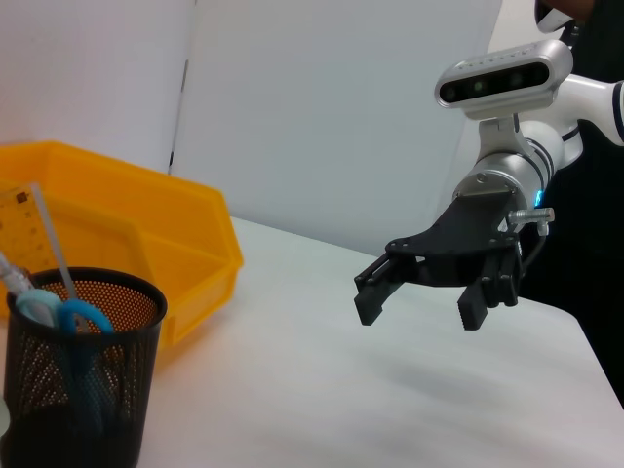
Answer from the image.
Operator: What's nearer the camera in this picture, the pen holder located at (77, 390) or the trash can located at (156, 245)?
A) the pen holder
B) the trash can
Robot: A
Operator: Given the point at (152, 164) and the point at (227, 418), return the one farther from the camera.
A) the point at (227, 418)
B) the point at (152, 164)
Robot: B
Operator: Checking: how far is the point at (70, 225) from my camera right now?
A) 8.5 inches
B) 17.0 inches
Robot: B
